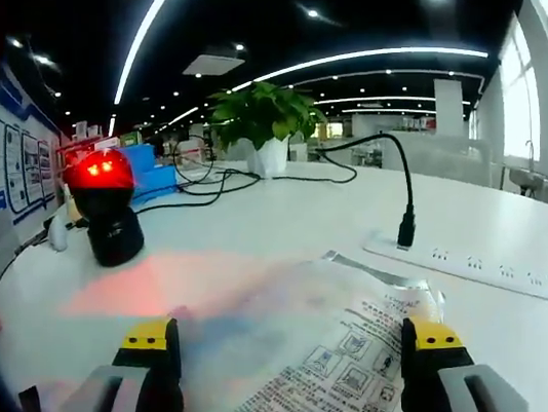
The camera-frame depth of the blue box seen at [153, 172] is 52 cm.
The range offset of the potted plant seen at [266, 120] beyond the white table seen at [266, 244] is 35 cm.
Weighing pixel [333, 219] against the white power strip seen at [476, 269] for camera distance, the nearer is the white power strip seen at [476, 269].
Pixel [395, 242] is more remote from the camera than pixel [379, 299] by 9 cm.
